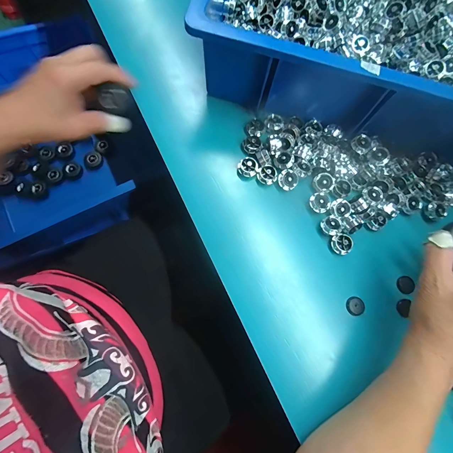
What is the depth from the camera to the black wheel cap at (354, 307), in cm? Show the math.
Edge pixels: (355, 296), (355, 316)
True size across the line of sight ~ 2.3 cm
Apparent size = 316 - 296 = 20 px
Focal length ~ 270 px
Distance = focal length * true size / apparent size = 270 * 2.3 / 20 = 31.1 cm
